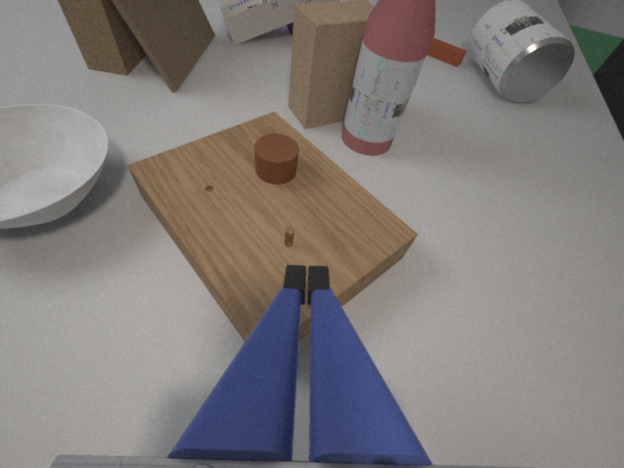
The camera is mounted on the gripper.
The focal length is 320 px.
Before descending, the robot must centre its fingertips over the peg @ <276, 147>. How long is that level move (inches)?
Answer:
4.2
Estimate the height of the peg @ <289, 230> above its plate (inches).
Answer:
0.5
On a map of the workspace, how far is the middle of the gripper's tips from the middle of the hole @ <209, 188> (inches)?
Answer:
4.0
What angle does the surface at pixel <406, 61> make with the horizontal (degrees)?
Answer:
89
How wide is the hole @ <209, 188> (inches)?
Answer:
0.2
